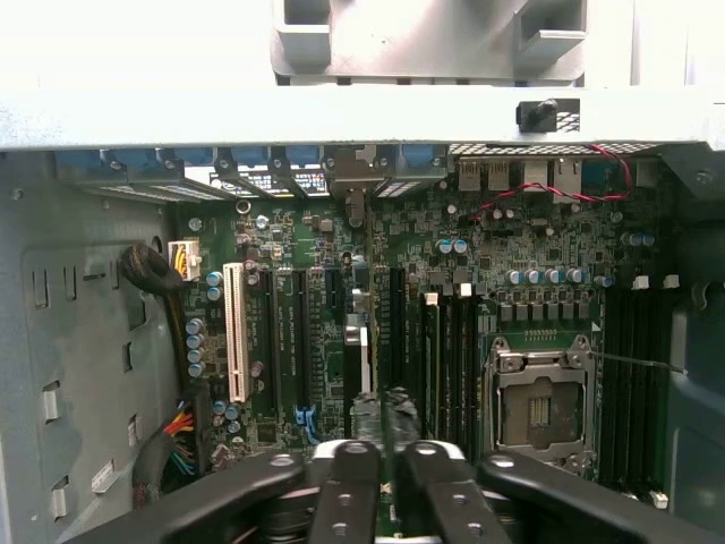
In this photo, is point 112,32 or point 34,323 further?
point 112,32

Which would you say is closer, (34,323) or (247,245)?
(34,323)

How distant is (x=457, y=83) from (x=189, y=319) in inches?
9.18

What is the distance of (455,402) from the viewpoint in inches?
11.52

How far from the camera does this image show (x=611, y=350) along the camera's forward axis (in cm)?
29.6

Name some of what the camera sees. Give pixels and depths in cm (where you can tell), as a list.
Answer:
- gpu (360, 339)
- motherboard (453, 228): 28.5 cm
- CPU socket (543, 415): 29.7 cm

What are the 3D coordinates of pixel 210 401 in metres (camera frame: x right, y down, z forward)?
(-0.096, 0.079, 0.283)

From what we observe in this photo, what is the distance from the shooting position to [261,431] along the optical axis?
29.2 centimetres

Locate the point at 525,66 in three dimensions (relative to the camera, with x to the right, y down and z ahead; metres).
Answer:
(0.108, -0.140, 0.293)

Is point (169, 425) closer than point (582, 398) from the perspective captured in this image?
Yes

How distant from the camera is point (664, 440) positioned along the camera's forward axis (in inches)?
11.90

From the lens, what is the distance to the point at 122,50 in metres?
0.279

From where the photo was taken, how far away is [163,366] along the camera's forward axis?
26.6 cm

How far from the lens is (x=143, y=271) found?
21.6 cm

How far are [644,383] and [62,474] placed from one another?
0.332 meters

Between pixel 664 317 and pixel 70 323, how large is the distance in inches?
13.42

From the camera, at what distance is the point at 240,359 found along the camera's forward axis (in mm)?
274

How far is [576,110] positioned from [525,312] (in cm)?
17.6
